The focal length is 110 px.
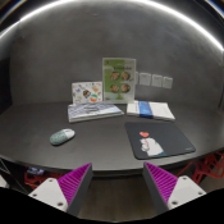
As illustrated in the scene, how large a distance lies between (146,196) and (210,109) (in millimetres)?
1335

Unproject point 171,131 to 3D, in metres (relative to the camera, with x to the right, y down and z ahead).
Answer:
(0.295, 0.092, 0.502)

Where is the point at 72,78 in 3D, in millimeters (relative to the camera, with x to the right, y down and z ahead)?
(-286, -245, 753)

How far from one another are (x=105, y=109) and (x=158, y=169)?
1.846ft

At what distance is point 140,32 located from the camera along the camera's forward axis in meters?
0.652

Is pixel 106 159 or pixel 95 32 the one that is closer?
pixel 106 159

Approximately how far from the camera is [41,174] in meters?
0.469

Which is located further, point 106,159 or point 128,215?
point 128,215

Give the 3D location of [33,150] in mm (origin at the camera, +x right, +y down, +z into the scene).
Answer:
(-297, 136, 325)

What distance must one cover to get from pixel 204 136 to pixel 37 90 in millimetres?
1206

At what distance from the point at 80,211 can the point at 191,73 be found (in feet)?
5.841

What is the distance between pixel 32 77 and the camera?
700mm

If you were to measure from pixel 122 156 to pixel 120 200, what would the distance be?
3.463 feet

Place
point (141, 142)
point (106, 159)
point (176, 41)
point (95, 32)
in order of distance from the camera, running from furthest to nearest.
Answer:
point (176, 41) → point (95, 32) → point (141, 142) → point (106, 159)

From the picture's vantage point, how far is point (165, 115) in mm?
618

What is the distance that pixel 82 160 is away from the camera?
1.051ft

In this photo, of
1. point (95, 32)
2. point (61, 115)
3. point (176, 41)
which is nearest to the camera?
point (61, 115)

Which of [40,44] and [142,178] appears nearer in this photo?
[40,44]

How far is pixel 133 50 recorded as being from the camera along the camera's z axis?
0.708m

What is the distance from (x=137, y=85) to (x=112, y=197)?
1.210m

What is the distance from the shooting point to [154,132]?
1.589ft

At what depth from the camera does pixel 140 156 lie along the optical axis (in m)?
0.341

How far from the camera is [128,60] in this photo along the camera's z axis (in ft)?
2.175
